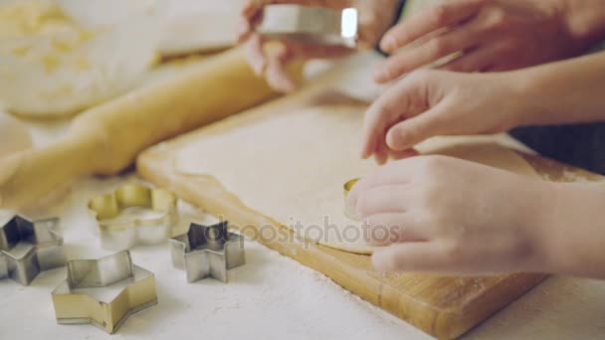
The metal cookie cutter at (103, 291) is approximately 6.1 centimeters in width.
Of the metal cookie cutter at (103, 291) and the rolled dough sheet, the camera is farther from the rolled dough sheet.
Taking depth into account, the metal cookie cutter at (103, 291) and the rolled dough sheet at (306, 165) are 19.1 centimeters apart.
